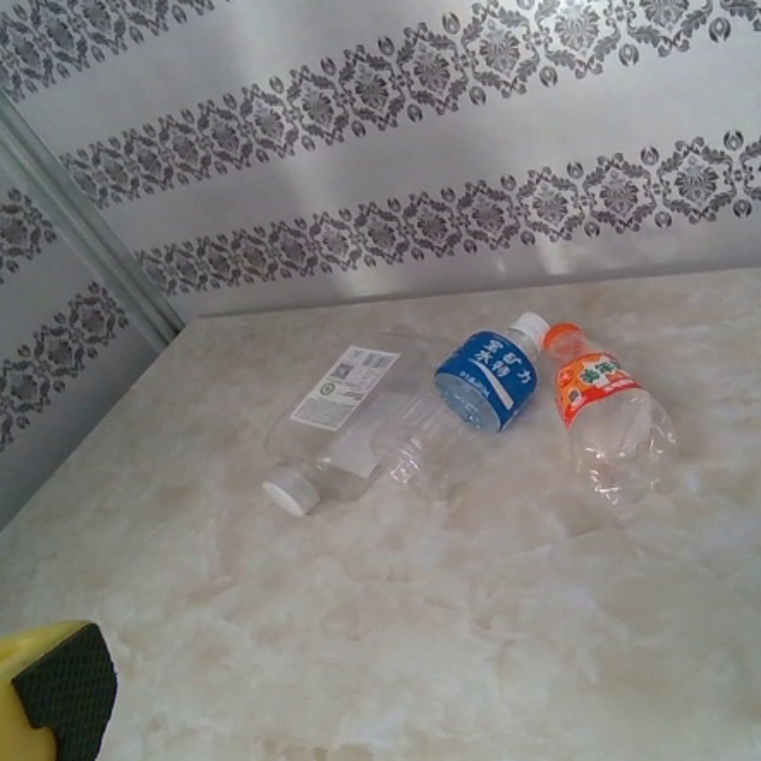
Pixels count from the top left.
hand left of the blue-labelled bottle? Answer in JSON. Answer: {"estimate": true}
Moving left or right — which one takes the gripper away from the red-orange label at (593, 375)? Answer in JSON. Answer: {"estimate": "left"}
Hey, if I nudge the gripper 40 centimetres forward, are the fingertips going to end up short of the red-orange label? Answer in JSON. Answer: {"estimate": false}
